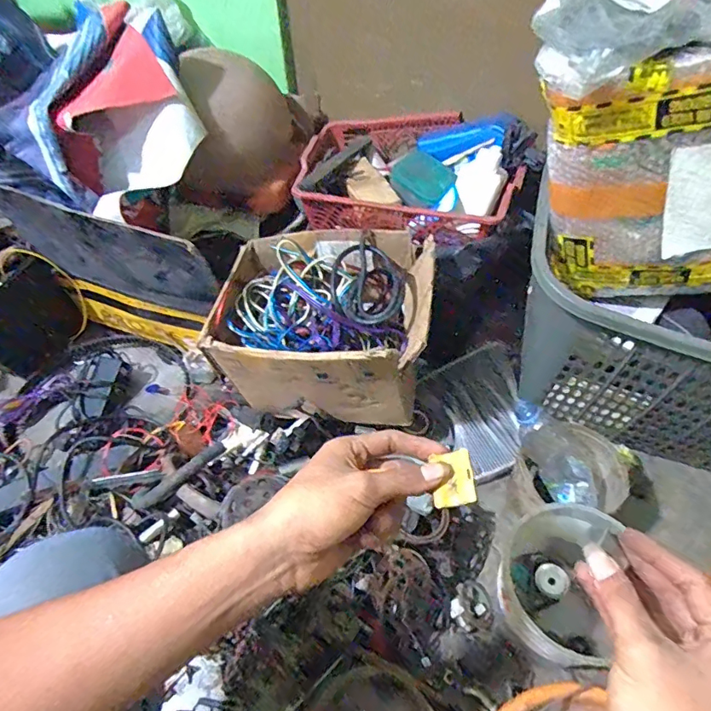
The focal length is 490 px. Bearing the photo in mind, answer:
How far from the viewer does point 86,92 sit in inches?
25.79

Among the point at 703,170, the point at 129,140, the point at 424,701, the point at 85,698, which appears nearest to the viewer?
the point at 85,698

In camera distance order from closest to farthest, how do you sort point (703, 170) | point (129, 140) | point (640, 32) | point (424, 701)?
1. point (640, 32)
2. point (703, 170)
3. point (424, 701)
4. point (129, 140)

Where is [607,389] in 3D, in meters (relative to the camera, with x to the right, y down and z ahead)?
(0.350, 0.047, 0.684)

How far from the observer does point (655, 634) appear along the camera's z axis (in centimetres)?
28.1

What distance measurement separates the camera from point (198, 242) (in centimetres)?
81.5

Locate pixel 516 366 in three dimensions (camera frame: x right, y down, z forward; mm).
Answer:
(274, 18, 839)

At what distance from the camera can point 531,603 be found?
0.687m

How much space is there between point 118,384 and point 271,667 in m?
0.547

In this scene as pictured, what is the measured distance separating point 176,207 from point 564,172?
542 millimetres

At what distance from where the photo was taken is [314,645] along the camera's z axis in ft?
2.077

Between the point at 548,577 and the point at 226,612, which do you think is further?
the point at 548,577

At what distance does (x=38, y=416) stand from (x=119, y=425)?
185mm

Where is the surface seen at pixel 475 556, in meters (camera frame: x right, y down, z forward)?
(0.175, 0.293, 0.719)

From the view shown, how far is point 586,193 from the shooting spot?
58.3cm

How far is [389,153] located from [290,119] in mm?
192

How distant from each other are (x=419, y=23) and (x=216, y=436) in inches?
31.62

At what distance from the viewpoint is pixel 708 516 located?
29.76 inches

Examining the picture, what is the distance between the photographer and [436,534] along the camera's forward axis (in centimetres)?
67.9

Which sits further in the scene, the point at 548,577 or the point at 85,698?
the point at 548,577

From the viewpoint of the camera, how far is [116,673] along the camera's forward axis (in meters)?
0.275

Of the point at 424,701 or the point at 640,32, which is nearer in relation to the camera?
the point at 640,32

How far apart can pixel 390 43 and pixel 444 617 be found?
3.098 ft
